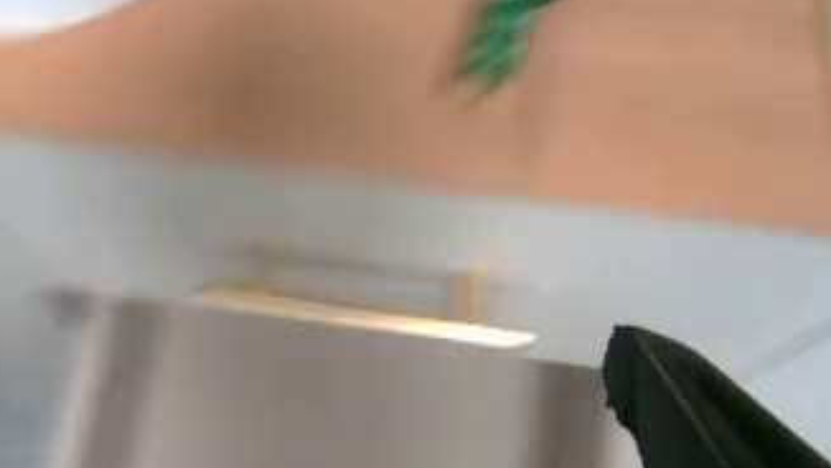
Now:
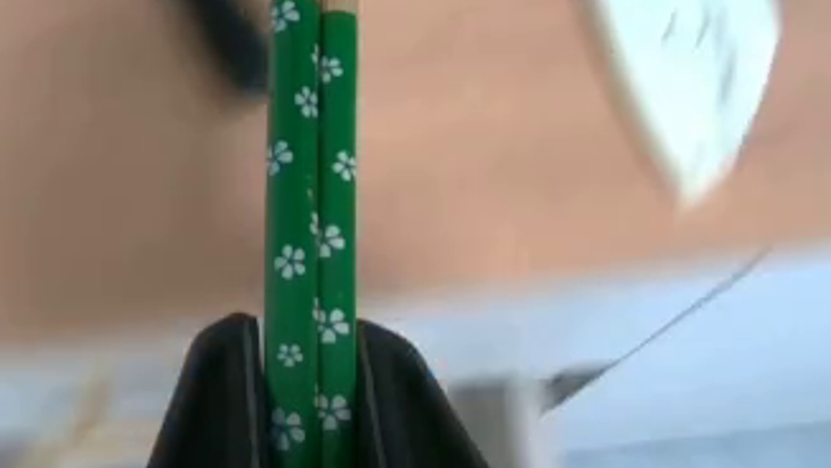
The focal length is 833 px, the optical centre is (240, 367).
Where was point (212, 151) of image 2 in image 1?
[464, 45]
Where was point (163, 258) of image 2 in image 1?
[401, 122]
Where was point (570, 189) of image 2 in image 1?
[770, 149]
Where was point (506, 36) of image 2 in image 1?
[745, 11]
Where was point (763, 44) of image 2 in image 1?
out of view
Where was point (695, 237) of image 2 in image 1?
out of view
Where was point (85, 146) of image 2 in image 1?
[354, 16]
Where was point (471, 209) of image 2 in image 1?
[678, 145]
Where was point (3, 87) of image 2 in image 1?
out of view
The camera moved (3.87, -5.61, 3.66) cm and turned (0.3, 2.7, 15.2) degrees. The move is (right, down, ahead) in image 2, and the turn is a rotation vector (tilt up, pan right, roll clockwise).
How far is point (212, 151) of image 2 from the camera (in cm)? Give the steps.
In image 1: (464, 45)
Lens distortion: small
With the camera's turn undone = (464, 45) rotated by (-0.3, -2.7, -15.2) degrees = (332, 11)
Parallax in y = 11 - 151 = -140 px
Pixels from centre = 11 - 367 = -356 px
Depth = (focal length * move down - pixels from centre * move ahead) / parallax = (833 * (-5.61) - (-356) * 3.66) / (-140) = (-4673.13 - (-1302.96)) / (-140) = -3370.17 / (-140) = 24.1 cm
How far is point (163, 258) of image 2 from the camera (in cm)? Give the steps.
In image 1: (401, 122)
Lens distortion: small
With the camera's turn undone = (401, 122) rotated by (-0.3, -2.7, -15.2) degrees = (292, 100)
Parallax in y = 100 - 258 = -158 px
Pixels from centre = 100 - 367 = -267 px
Depth = (focal length * move down - pixels from centre * move ahead) / parallax = (833 * (-5.61) - (-267) * 3.66) / (-158) = (-4673.13 - (-977.22)) / (-158) = -3695.91 / (-158) = 23.4 cm
